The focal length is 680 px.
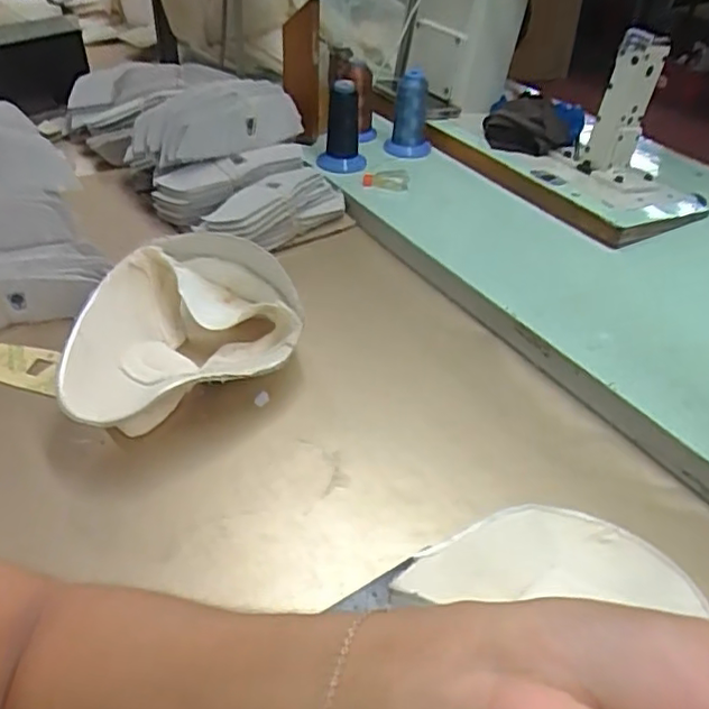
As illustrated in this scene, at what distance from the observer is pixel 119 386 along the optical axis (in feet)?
1.88

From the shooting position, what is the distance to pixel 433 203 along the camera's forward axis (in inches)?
34.43

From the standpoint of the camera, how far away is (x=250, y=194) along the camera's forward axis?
31.97 inches

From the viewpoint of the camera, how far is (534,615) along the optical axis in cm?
19.6

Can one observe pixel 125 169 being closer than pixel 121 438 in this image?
No

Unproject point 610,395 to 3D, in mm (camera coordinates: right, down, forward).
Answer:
(235, 37, 620)

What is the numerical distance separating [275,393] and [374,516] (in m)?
0.17

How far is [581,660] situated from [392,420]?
0.44 metres

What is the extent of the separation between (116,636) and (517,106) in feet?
3.05

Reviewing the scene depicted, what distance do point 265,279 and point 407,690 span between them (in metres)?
0.53

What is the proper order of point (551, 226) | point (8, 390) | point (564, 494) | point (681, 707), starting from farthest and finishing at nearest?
1. point (551, 226)
2. point (8, 390)
3. point (564, 494)
4. point (681, 707)

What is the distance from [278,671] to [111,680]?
0.241 feet

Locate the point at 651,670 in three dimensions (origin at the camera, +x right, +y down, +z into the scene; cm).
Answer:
(7.8, 8.3, 17.8)

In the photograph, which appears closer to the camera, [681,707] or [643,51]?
[681,707]

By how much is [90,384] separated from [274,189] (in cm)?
36.2

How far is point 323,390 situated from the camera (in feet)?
2.15

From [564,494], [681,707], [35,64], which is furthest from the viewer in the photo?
[35,64]

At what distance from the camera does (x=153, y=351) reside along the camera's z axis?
2.018 ft

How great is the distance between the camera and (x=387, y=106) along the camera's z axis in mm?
1048

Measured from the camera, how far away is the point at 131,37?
1.36 meters

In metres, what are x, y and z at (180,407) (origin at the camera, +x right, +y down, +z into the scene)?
(-0.158, 0.048, 0.614)

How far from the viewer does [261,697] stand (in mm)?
211

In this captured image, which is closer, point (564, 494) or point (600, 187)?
point (564, 494)
